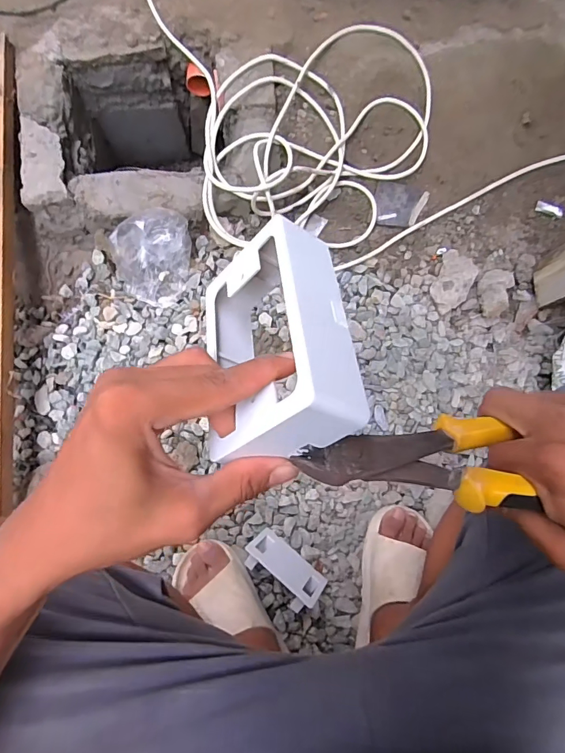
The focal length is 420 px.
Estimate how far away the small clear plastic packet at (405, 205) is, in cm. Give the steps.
Endpoints: (374, 195), (429, 195)
Real span ≈ 11.0 cm
Span in the image = 429 - 374 = 55 px
Depth = focal length × real span / span in the image = 420 × 11.0 / 55 = 84.0 cm
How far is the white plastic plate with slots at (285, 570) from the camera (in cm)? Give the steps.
Endpoints: (252, 540), (317, 601)
Real span ≈ 13.4 cm
Span in the image = √((317 - 252)² + (601 - 540)²) = 89 px
Depth = focal length × real span / span in the image = 420 × 13.4 / 89 = 63.2 cm
